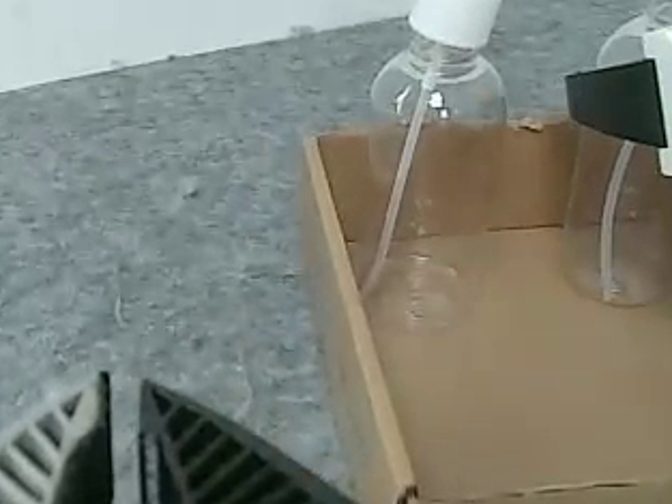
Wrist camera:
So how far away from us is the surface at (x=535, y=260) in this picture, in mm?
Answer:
338
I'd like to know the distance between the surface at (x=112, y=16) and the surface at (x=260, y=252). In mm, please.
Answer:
256
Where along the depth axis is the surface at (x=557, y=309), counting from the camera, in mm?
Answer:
325
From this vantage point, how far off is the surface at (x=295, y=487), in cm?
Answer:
10.7
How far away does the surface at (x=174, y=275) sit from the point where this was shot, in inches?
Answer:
12.3
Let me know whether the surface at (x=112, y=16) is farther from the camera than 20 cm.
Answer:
yes
